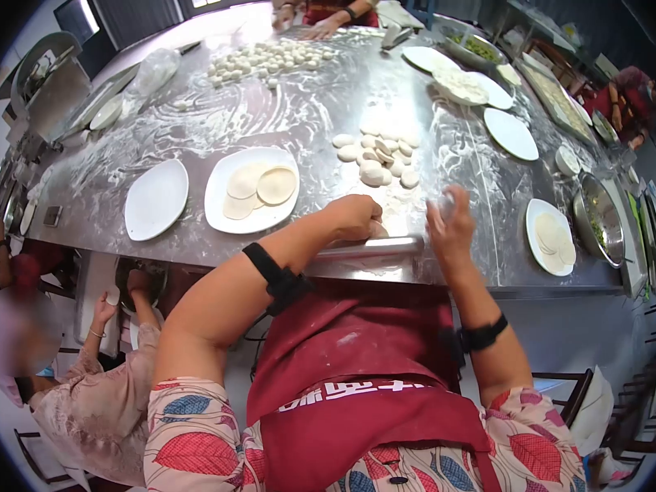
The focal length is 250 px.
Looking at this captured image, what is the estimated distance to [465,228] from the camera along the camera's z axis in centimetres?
31.2

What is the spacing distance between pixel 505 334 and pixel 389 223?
267 millimetres

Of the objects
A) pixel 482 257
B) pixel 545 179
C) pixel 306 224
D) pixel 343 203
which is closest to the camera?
pixel 306 224

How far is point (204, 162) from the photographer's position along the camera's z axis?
0.475 m

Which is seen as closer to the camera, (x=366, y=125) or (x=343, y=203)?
(x=343, y=203)

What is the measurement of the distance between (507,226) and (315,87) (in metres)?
0.561

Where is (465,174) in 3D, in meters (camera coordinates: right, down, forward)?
(0.295, -0.158, 0.470)

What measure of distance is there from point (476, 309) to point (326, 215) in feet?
0.807

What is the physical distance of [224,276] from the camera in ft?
0.807

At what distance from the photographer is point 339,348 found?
14.24 inches

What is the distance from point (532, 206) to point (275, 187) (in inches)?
22.09

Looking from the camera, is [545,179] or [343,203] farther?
[545,179]

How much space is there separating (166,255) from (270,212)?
0.742ft

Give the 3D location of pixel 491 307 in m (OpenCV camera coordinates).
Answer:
(0.239, 0.088, 0.304)

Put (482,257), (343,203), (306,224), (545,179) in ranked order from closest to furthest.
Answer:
(306,224), (343,203), (482,257), (545,179)

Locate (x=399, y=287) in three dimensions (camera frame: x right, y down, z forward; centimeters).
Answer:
(13.3, 7.8, 45.1)

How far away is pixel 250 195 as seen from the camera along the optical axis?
43.6cm

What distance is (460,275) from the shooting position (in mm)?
316

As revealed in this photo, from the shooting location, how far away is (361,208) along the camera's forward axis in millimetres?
333

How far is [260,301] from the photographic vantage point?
0.267 metres

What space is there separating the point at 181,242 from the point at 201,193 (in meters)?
0.105

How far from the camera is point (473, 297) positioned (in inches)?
12.08
